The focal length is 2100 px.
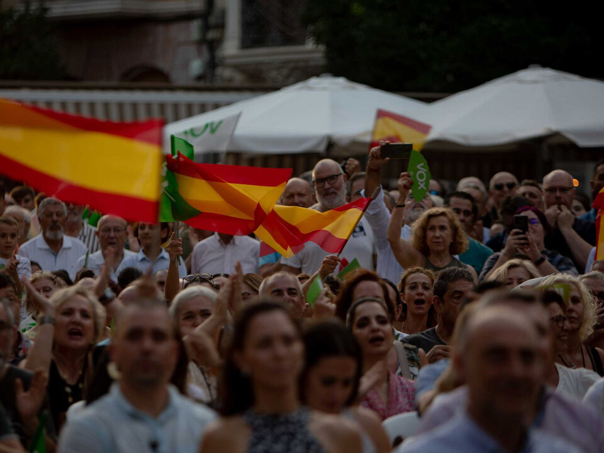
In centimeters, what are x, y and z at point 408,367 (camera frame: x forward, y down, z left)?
(1121, 75, -57)

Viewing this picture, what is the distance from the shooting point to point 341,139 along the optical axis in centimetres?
2358

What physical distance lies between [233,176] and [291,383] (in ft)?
27.1

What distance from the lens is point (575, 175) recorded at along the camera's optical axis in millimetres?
29844

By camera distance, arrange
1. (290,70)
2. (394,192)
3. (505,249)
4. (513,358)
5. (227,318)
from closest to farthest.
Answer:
(513,358), (227,318), (505,249), (394,192), (290,70)

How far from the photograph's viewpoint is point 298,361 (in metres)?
7.35

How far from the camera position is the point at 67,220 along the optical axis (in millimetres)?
20581

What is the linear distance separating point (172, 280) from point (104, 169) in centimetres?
540

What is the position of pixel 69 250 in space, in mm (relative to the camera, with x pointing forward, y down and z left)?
(18819, 217, 2081)

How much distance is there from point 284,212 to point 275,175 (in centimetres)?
40

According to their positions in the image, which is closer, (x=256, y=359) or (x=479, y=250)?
(x=256, y=359)

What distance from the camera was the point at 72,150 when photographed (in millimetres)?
9308

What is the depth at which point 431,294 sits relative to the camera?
13945 millimetres

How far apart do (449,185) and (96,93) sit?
666cm

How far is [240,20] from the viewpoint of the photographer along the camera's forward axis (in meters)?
56.1

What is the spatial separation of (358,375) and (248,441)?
145 centimetres

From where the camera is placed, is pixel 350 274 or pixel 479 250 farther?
pixel 479 250

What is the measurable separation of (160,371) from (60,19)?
175ft

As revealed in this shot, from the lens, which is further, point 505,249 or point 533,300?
point 505,249

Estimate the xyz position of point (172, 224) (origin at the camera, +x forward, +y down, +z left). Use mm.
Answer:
(19274, -14, 1191)

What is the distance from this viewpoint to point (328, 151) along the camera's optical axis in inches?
1014

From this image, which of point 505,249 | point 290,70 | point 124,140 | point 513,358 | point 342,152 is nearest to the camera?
point 513,358

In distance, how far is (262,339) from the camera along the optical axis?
24.1ft
